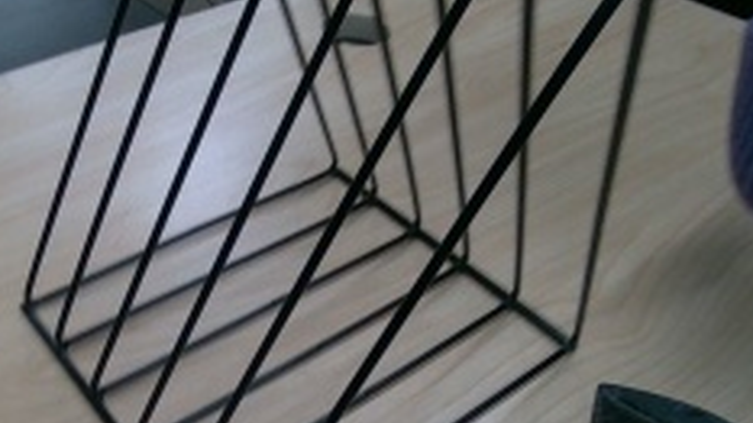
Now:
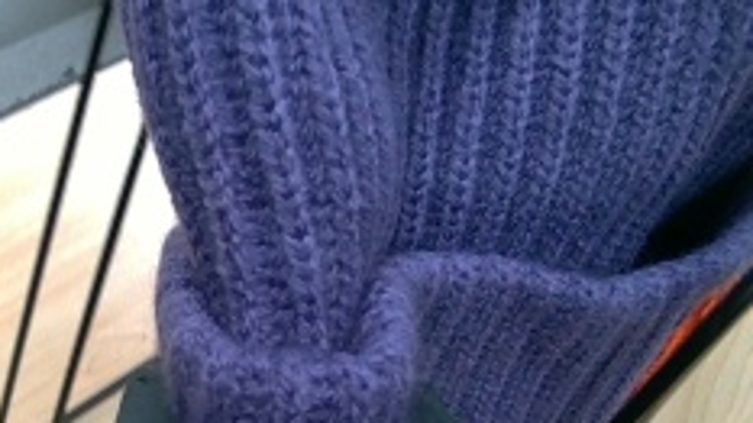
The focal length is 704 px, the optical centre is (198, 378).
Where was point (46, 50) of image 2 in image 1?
hidden
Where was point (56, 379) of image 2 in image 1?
[76, 252]
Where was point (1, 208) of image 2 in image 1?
[47, 123]
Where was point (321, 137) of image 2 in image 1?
out of view
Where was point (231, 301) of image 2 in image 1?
moved
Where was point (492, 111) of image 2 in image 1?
out of view
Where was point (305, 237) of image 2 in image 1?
moved
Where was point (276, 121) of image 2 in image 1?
moved
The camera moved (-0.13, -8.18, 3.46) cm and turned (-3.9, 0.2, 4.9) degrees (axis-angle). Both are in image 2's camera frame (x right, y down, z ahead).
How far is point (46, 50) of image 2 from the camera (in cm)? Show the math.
In image 1: hidden, so can't triangulate
Depth by eye ~ 150.3 cm
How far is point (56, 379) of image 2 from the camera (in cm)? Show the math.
In image 1: (76, 252)
Lens distortion: small
Without the rotation = (76, 252) rotated by (3.9, -0.2, -4.9) degrees = (59, 213)
Shift in y = 213 - 379 = -166 px
Pixels from centre = 213 - 378 = -165 px
Depth = (focal length * move down - pixels from centre * move ahead) / shift = (704 * (-8.18) - (-165) * 3.46) / (-166) = (-5758.72 - (-570.9)) / (-166) = -5187.82 / (-166) = 31.3 cm
